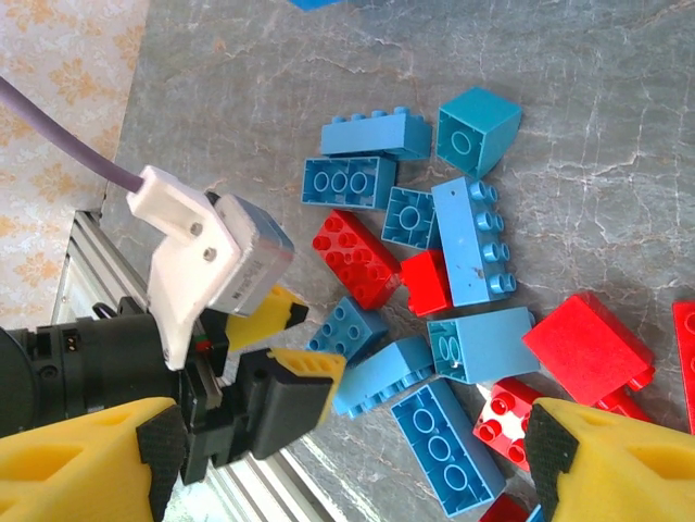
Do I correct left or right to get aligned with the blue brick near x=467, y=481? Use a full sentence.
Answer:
Relative to the gripper, the blue brick near x=467, y=481 is on the right.
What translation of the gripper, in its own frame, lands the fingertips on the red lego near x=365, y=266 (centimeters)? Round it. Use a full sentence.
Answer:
The TCP reaches the red lego near x=365, y=266 after a tool-frame translation of 1 centimeter right, 5 centimeters down and 17 centimeters forward.
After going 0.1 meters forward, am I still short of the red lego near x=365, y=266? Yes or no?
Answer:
Yes
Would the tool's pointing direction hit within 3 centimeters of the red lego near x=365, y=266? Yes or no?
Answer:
No
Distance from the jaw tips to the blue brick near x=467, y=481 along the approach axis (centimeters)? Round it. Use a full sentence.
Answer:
Looking down the gripper's axis, the fingertips are behind the blue brick near x=467, y=481 by 8 centimeters.
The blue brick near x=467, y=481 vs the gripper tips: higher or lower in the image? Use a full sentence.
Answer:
The blue brick near x=467, y=481 is lower in the image.
